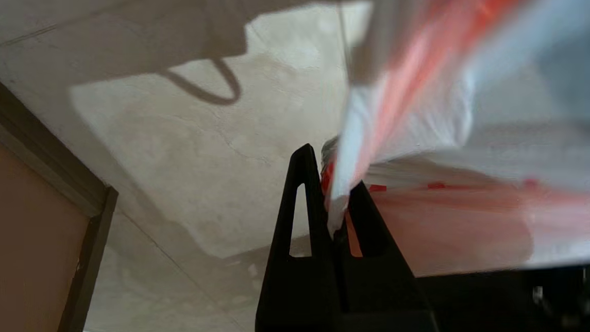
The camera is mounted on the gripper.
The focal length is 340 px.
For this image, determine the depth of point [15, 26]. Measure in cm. Estimated at 28.3 centimeters.
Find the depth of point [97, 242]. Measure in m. The depth is 0.339 meters.
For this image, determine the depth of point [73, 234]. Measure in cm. It's about 32.3 centimeters away.
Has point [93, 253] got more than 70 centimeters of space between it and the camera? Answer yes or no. no
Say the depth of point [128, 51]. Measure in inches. Approximately 12.3 inches.
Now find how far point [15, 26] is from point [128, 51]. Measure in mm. Looks like 90 millimeters.
